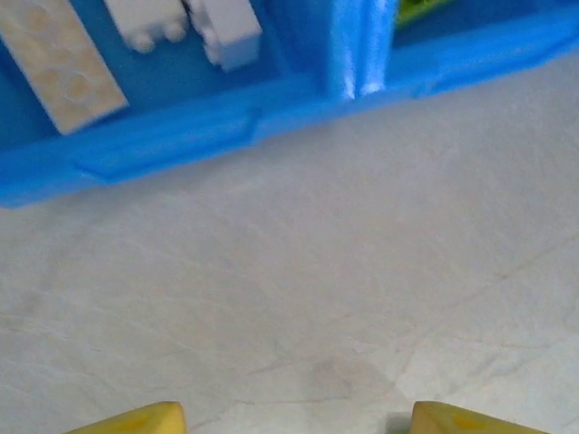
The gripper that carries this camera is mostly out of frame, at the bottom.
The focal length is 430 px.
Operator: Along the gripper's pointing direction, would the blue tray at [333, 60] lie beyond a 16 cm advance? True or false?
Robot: False.
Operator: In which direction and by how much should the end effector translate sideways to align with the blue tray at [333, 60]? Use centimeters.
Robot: Right: 1.4 cm.
